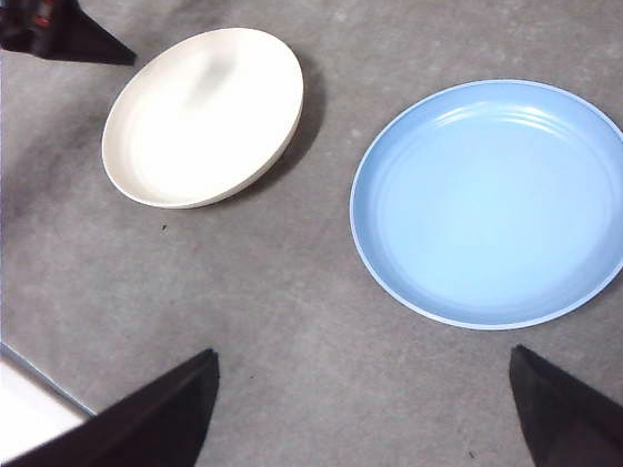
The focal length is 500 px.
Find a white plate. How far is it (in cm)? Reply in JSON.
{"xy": [206, 118], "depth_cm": 47.7}
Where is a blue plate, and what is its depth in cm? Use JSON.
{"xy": [496, 195], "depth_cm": 37.3}
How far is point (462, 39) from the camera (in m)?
0.451
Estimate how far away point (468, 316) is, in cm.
33.5
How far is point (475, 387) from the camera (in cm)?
32.5
